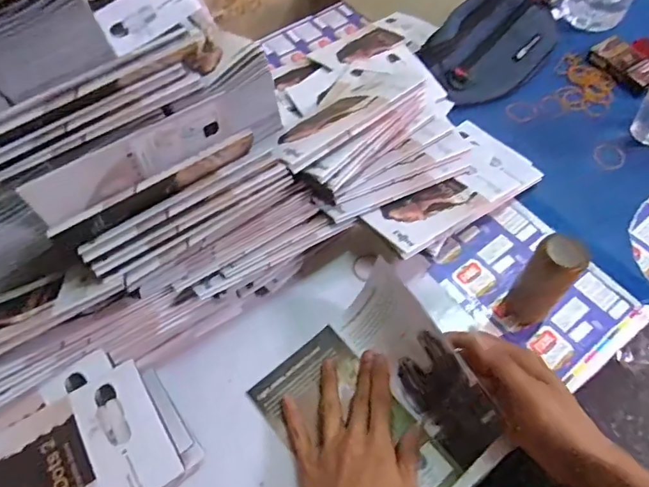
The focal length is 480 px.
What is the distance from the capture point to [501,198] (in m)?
0.511

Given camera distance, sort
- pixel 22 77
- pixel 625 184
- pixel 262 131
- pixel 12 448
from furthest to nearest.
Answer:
pixel 625 184
pixel 262 131
pixel 22 77
pixel 12 448

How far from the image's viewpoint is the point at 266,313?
0.479 meters

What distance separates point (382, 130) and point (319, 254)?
0.142m

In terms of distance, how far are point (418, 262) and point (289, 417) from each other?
205 mm

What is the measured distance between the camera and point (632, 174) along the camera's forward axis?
574mm

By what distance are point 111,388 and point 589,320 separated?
44.1cm

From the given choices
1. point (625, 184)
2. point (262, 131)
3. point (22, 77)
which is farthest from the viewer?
point (625, 184)

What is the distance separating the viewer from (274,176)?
1.373 ft

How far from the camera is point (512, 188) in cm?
51.6

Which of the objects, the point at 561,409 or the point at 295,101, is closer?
the point at 561,409

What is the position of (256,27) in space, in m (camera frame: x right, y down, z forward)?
(-0.109, -0.348, 0.774)

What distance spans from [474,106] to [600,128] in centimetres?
15.9

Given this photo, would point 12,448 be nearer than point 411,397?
Yes

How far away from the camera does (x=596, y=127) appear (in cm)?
60.0

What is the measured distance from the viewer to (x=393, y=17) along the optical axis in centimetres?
70.3

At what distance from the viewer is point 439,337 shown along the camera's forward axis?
15.40 inches

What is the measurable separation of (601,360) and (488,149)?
264 millimetres

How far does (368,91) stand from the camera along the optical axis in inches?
19.61

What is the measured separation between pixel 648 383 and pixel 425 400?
3.416 ft

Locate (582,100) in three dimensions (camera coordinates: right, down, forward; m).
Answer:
(0.338, -0.187, 0.623)

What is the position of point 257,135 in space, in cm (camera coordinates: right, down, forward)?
(-7.0, -11.3, 50.1)
